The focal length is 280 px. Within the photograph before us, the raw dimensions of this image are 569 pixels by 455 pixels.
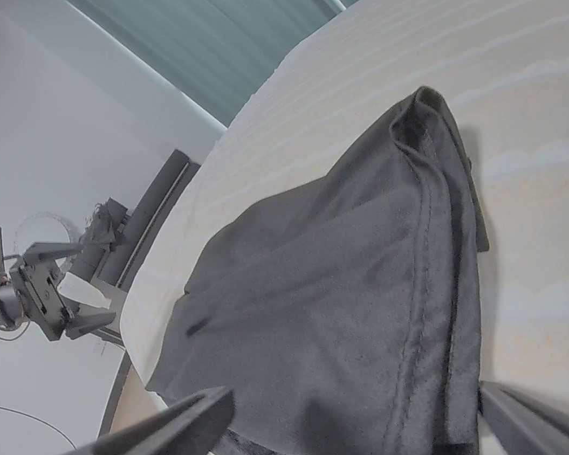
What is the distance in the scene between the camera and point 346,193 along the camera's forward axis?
0.170m

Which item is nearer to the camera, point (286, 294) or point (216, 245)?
point (286, 294)

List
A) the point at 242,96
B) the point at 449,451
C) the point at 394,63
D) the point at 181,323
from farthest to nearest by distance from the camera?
the point at 242,96 > the point at 394,63 > the point at 181,323 > the point at 449,451

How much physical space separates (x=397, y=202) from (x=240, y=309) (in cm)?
12.6

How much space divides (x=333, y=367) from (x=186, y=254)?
16.94 inches

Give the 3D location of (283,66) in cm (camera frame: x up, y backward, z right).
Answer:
(69.8, -114.3, -2.7)

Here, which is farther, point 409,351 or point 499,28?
point 499,28

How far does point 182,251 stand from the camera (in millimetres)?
533

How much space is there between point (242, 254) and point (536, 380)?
0.223m

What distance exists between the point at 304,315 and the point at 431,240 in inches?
2.90

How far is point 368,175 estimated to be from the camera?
161 millimetres

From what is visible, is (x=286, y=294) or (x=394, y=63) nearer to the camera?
(x=286, y=294)

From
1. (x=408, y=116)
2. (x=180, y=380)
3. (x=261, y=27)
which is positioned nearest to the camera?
(x=408, y=116)

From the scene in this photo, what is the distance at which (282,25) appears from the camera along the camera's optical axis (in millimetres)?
1540

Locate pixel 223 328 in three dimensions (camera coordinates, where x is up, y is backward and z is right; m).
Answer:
(-0.072, -0.198, -0.046)

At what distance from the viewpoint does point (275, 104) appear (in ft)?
2.156

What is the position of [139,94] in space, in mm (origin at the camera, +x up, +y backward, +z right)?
(1124, -2213, -1263)

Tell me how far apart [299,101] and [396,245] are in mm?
453

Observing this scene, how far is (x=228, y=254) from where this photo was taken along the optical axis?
269mm

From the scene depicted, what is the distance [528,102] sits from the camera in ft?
0.391

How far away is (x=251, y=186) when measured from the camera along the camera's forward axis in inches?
16.23

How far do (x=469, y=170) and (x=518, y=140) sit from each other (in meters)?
0.038

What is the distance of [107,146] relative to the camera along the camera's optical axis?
2.163 metres
